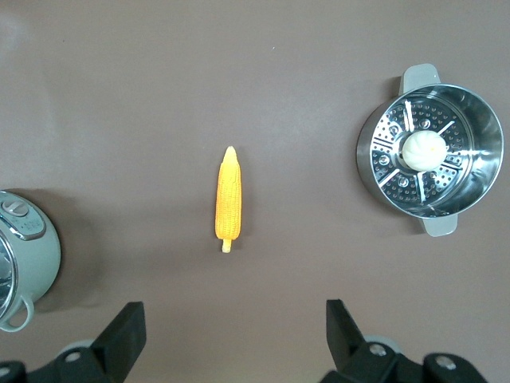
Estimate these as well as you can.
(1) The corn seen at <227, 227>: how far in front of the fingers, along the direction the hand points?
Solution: around 42.5 centimeters
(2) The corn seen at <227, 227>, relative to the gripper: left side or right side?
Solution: left
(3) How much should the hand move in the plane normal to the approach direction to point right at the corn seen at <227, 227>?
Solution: 4.2 centimeters to the left, then 5.7 centimeters down
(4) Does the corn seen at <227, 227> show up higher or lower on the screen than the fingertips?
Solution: higher
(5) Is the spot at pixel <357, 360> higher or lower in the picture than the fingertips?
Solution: lower
